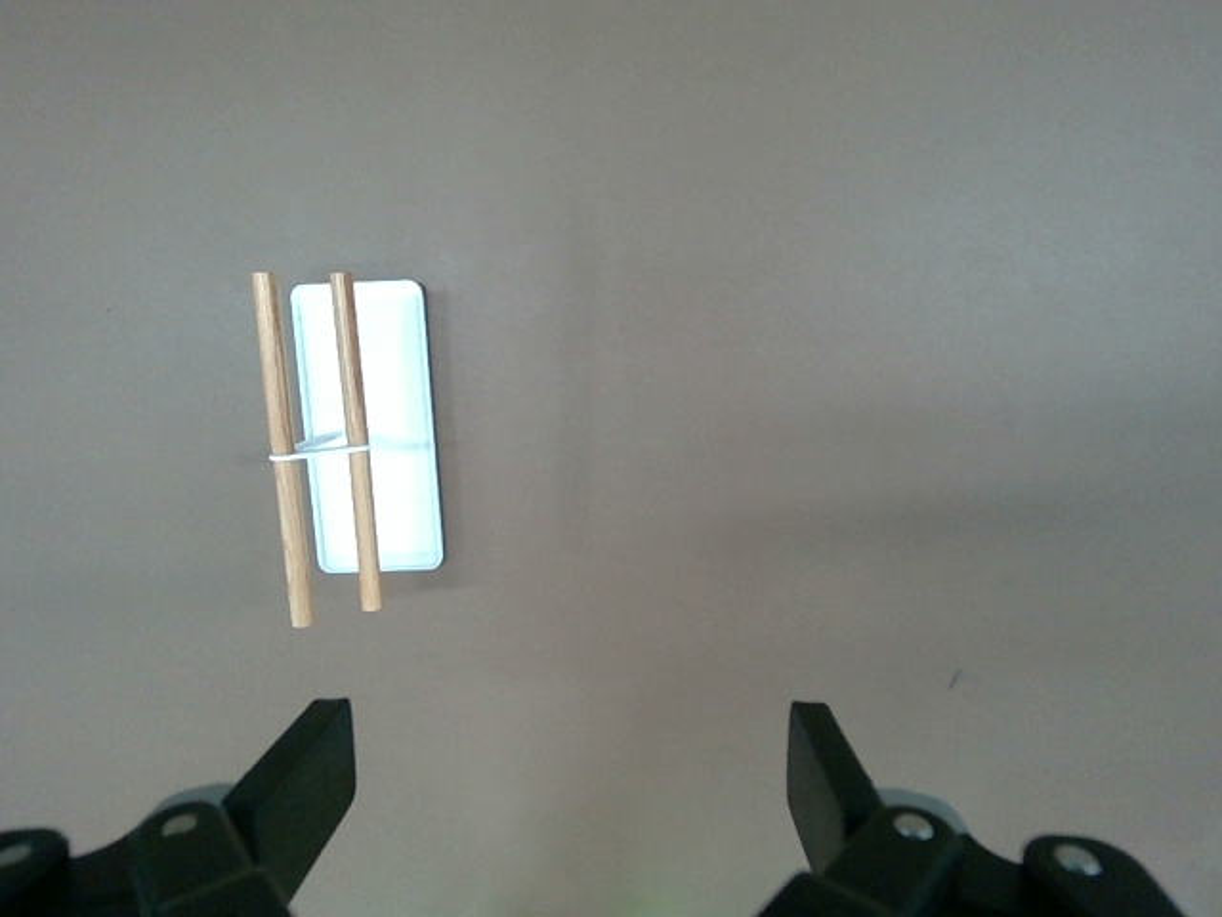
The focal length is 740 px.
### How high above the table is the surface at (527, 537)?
around 0 mm

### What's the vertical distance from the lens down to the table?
around 618 mm

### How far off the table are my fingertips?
around 466 mm

